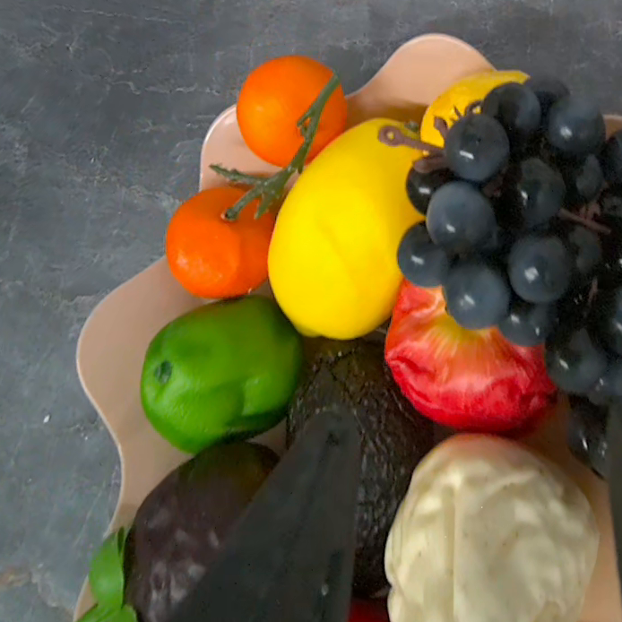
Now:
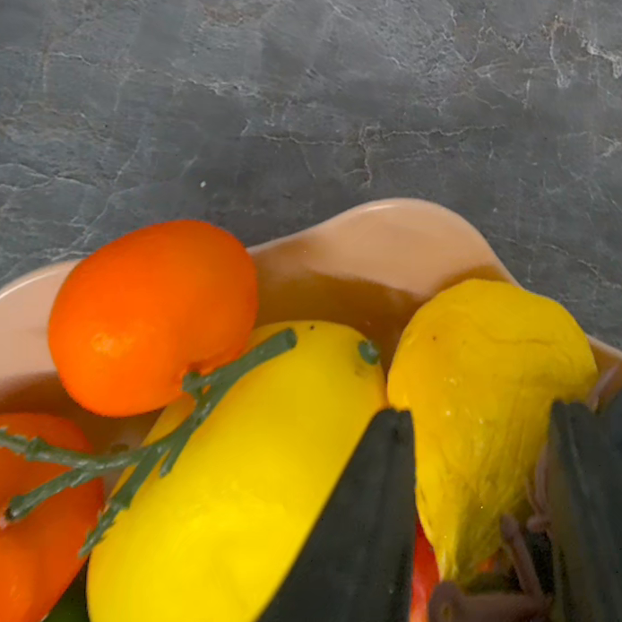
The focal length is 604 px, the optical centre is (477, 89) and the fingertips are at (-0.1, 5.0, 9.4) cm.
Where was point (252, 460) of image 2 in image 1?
[338, 164]
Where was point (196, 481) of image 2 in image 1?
[311, 178]
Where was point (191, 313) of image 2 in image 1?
[300, 90]
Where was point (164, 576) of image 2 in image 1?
[298, 232]
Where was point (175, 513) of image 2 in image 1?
[303, 197]
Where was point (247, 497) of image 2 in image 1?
[338, 184]
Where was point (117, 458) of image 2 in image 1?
[275, 176]
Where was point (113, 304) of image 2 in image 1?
[261, 84]
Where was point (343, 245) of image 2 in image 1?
[397, 77]
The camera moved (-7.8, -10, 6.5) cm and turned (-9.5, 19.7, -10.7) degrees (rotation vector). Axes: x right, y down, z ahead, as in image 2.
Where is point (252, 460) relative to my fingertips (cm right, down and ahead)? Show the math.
Match in image 1: (338, 164)
Lens distortion: small
Corrected for the turn = (338, 164) rotated by (9.5, -19.7, 10.7) degrees = (88, 14)
Parallax in y = 14 - 460 = -446 px
Pixels from centre = 14 - 89 = -75 px
Depth = (focal length * move down - pixels from centre * move ahead) / parallax = (604 * (-10) - (-75) * 6.5) / (-446) = (-6040 - (-487.5)) / (-446) = -5552.5 / (-446) = 12.4 cm
Right of the camera: about -4.6 cm
Down from the camera: about 7.1 cm
Offset = (right, down, depth) - fingertips = (-4.6, 7.1, 12.4) - (-0.1, 5.0, 9.4) = (-4.5, 2.1, 3.0) cm
Between the fingers? no
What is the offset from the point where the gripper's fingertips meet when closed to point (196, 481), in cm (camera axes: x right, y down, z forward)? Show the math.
Match in image 1: (311, 178)
Lens distortion: small
Corrected for the turn = (311, 178) rotated by (9.5, -19.7, 10.7) degrees = (49, 24)
Parallax in y = 24 - 481 = -457 px
Pixels from centre = 24 - 89 = -65 px
Depth = (focal length * move down - pixels from centre * move ahead) / parallax = (604 * (-10) - (-65) * 6.5) / (-457) = (-6040 - (-422.5)) / (-457) = -5617.5 / (-457) = 12.3 cm
Right of the camera: about -5.7 cm
Down from the camera: about 7.5 cm
Offset = (right, down, depth) - fingertips = (-5.7, 7.5, 12.3) - (-0.1, 5.0, 9.4) = (-5.6, 2.5, 2.9) cm
Between the fingers? no
